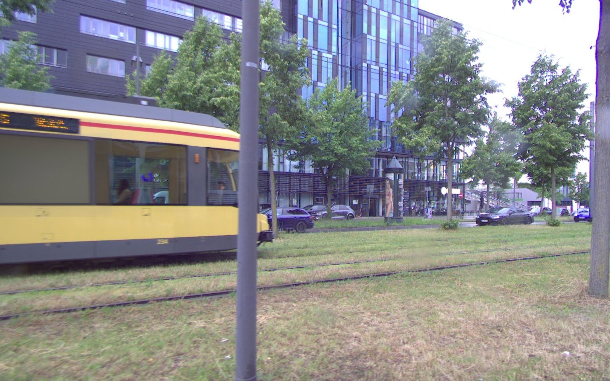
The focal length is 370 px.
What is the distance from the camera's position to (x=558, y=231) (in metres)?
16.6

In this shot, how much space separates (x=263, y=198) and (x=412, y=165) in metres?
51.4

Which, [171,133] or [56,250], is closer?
[56,250]

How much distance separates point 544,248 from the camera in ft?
34.3

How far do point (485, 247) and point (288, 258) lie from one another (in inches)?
240

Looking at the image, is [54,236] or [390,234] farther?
[390,234]

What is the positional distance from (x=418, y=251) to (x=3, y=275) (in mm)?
9087

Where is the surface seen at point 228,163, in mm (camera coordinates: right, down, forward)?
(-1749, -579, 8597)

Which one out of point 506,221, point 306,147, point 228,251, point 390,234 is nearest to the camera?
point 228,251

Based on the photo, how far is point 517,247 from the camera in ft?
34.9

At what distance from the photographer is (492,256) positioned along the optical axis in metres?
9.08

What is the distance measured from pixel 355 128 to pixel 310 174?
16.4m

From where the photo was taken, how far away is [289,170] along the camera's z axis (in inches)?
1696

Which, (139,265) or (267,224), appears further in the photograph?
(267,224)

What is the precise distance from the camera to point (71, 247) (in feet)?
23.1

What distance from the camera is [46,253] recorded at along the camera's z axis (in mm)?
6850

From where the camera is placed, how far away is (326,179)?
29841 mm

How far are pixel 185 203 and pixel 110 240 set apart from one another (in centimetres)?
156

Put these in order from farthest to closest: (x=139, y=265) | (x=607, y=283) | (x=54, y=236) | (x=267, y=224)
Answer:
1. (x=267, y=224)
2. (x=139, y=265)
3. (x=54, y=236)
4. (x=607, y=283)

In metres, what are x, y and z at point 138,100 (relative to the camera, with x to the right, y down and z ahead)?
(-3.51, -1.82, 8.07)

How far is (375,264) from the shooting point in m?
7.95

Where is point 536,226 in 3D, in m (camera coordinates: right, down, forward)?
(13.07, 1.93, 20.33)

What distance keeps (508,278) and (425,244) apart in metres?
4.89
